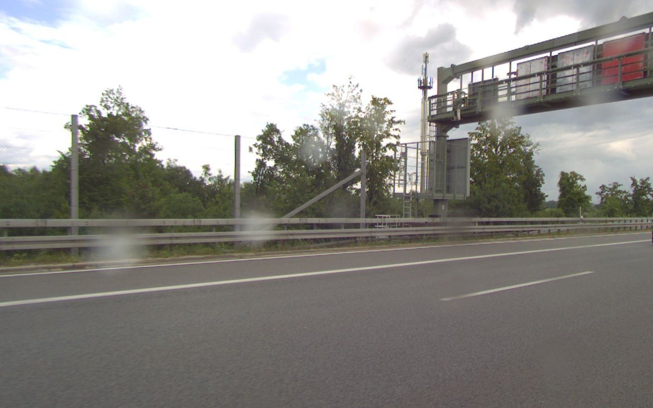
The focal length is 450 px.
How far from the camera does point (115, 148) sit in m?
33.5

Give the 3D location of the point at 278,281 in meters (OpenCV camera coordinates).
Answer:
(-0.96, 1.53, 9.28)

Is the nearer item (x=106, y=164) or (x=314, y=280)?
(x=314, y=280)

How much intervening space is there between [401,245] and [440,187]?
19.3 ft

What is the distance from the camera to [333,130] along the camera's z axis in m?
42.8

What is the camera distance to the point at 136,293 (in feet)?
26.5

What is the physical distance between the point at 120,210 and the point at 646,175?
255ft

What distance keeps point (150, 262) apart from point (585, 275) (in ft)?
37.1

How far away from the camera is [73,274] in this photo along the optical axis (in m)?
10.4

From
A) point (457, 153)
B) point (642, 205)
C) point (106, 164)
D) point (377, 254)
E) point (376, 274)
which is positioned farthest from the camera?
point (642, 205)

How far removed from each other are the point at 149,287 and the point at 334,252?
306 inches

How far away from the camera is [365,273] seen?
10561mm

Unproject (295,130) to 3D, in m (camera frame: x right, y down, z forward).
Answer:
(-2.70, -6.27, 40.43)

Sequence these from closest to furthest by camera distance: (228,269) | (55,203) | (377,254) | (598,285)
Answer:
(598,285), (228,269), (377,254), (55,203)

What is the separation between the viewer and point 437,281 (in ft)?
30.6

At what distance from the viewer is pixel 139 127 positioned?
37407mm

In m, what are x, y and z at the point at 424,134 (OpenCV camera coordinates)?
(5.22, -3.53, 23.42)

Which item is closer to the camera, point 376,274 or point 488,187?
point 376,274

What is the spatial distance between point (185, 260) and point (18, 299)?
220 inches

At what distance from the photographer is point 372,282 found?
9.21 m

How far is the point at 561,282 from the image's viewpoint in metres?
9.10

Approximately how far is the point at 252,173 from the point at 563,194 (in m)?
49.6

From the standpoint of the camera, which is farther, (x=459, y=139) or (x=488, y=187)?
(x=488, y=187)
